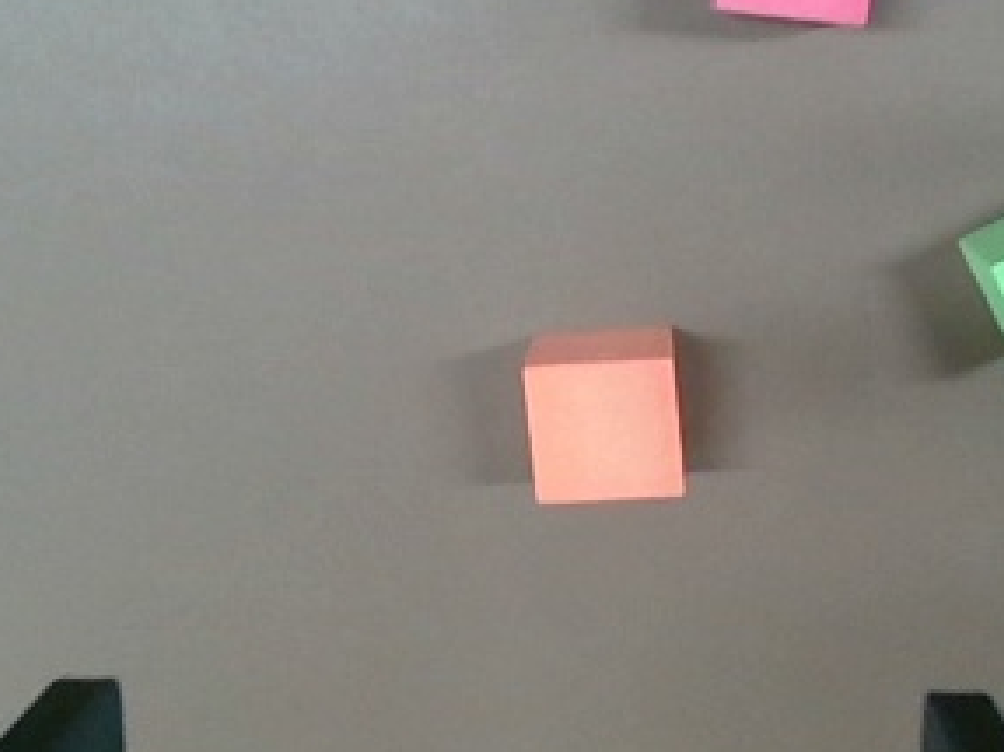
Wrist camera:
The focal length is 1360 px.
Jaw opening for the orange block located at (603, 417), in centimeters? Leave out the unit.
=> 6
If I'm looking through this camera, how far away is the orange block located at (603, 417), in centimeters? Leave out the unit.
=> 56
